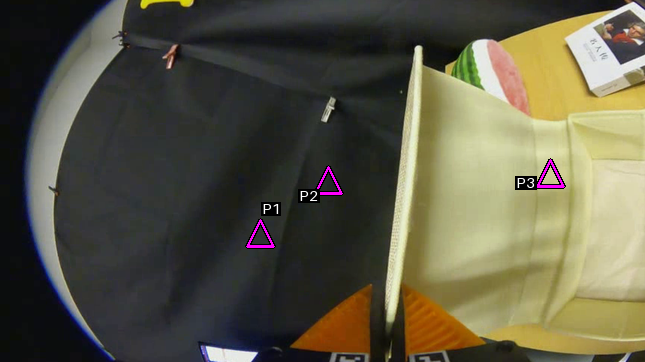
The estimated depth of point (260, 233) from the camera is seventy-six centimetres.
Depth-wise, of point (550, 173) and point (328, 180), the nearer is point (550, 173).
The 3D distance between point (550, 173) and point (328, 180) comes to seventy-one centimetres.
